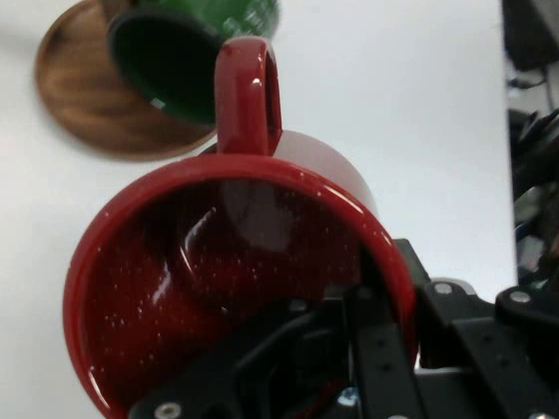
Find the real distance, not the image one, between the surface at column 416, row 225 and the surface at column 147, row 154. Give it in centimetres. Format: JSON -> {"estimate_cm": 19.9}
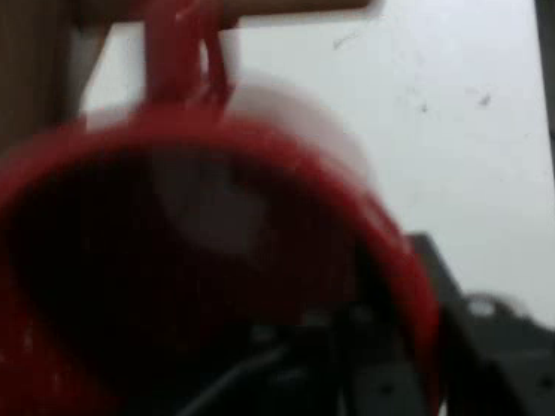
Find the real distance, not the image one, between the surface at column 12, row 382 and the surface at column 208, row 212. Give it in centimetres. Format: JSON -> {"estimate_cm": 6.0}
